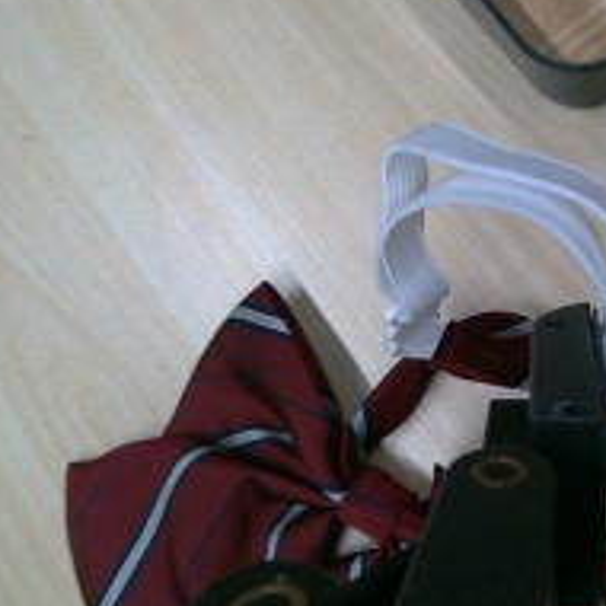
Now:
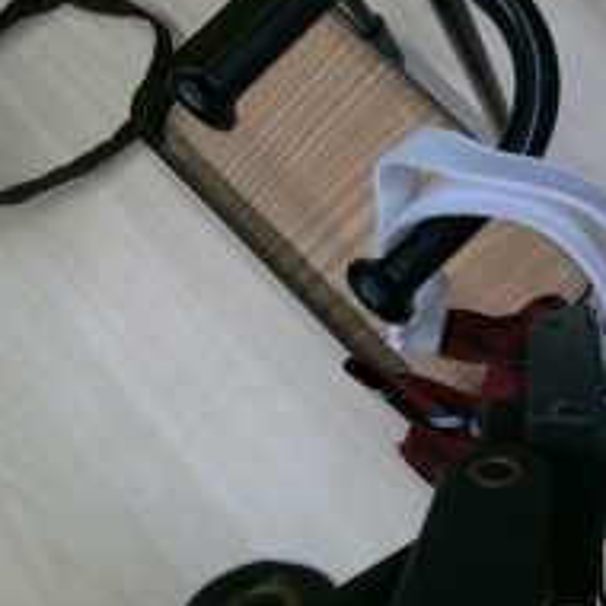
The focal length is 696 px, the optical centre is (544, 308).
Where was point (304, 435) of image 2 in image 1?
[353, 118]
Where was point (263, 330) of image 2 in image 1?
out of view
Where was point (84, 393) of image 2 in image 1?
[41, 40]
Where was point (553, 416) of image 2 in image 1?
on the gripper
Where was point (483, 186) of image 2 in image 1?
moved
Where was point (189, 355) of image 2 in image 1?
out of view
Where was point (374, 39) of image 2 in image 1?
out of view
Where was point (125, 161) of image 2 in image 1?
out of view
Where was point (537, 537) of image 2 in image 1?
on the gripper
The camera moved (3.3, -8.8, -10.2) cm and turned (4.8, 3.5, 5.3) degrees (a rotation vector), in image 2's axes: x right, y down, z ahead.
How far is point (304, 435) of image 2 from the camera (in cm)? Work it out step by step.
Same point in image 1: (353, 118)
Lens distortion: small
Corrected for the turn = (353, 118) rotated by (-4.8, -3.5, -5.3) degrees = (296, 197)
Disparity in y = 197 - 435 = -238 px
Pixels from centre = 197 - 308 = -111 px
Depth = (focal length × move down - pixels from centre × move ahead) / disparity = (696 × (-8.8) - (-111) × (-10.2)) / (-238) = (-6124.8 - 1132.2) / (-238) = -7257 / (-238) = 30.5 cm
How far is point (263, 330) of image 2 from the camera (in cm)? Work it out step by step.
Same point in image 1: out of view, so can't triangulate
Estimated depth ≈ 30.8 cm
